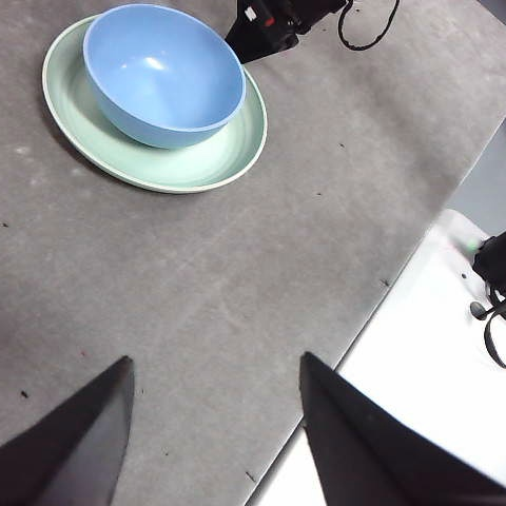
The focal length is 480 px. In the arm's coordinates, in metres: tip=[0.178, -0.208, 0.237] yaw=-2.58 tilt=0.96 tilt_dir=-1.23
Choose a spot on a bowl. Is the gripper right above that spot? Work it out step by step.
Bowl: pixel (163, 69)
Where the gripper would land: (119, 482)
Error right in the image: about 0.000 m
Error up in the image: about 0.352 m
Image right, in the arm's axes = (cos(yaw), sin(yaw)) = (cos(-2.58), sin(-2.58)) = (-0.846, -0.533)
Image up, in the arm's axes = (-sin(yaw), cos(yaw)) = (0.533, -0.846)
Move = error right * image right + error up * image up = 0.000 * (-0.846, -0.533) + 0.352 * (0.533, -0.846) = (0.188, -0.298) m
Goal = tip + move = (0.178, -0.208) + (0.188, -0.298) = (0.366, -0.506) m
Distance to move = sqrt(0.188^2 + (-0.298)^2) = 0.352 m
Lined up (within 0.02 m)? 0.352 >= 0.02, so no
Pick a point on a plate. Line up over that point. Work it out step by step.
Plate: pixel (191, 170)
Where the gripper would land: (119, 482)
Error right in the image: about 0.034 m
Error up in the image: about 0.251 m
Image right, in the arm's axes = (cos(yaw), sin(yaw)) = (cos(-2.58), sin(-2.58)) = (-0.846, -0.533)
Image up, in the arm's axes = (-sin(yaw), cos(yaw)) = (0.533, -0.846)
Move = error right * image right + error up * image up = 0.034 * (-0.846, -0.533) + 0.251 * (0.533, -0.846) = (0.105, -0.230) m
Goal = tip + move = (0.178, -0.208) + (0.105, -0.230) = (0.283, -0.438) m
Distance to move = sqrt(0.105^2 + (-0.230)^2) = 0.253 m
Lined up already (within 0.02 m)? 0.253 >= 0.02, so no
